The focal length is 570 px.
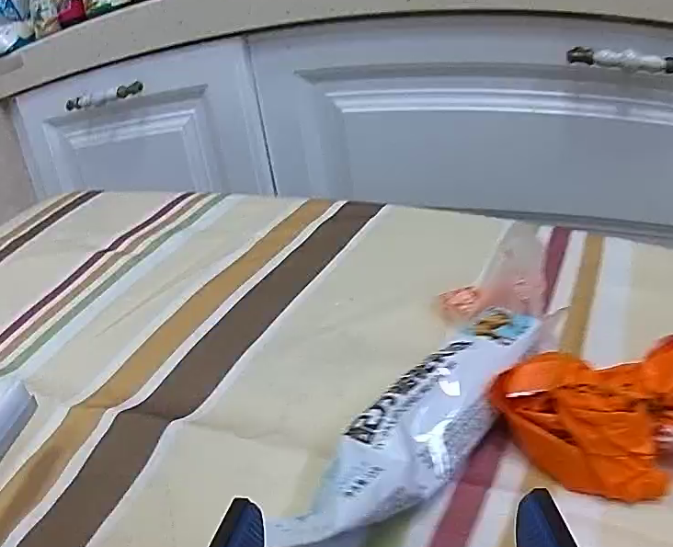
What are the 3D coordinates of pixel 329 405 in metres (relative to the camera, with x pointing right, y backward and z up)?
(-0.003, -0.223, -0.053)

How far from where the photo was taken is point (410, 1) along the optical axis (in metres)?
0.492

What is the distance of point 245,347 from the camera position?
269 mm

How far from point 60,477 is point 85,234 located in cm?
28.1

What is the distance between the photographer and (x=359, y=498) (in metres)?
0.155

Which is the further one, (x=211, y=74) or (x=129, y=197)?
(x=211, y=74)

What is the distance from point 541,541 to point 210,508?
129 mm

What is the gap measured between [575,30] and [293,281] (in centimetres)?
37.0

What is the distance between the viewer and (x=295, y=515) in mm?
176

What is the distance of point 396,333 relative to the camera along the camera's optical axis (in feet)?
0.851

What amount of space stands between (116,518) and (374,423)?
0.347 feet

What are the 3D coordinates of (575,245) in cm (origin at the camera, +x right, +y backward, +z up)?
(13.8, -31.0, 1.9)

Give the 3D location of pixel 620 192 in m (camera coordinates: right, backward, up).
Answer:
(0.287, -0.527, 0.092)

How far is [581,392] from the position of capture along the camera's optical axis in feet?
0.532

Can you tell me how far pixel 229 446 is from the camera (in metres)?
0.211

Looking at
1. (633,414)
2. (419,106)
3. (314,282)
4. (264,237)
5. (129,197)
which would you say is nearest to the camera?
(633,414)

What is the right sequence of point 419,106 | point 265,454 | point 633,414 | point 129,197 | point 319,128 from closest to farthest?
point 633,414 → point 265,454 → point 129,197 → point 419,106 → point 319,128

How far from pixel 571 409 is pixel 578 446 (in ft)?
0.046

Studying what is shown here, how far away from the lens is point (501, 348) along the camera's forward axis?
195 millimetres

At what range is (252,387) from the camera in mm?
240

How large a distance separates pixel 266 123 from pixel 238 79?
63 millimetres

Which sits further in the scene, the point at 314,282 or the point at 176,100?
the point at 176,100

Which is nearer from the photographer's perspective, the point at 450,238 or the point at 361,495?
the point at 361,495
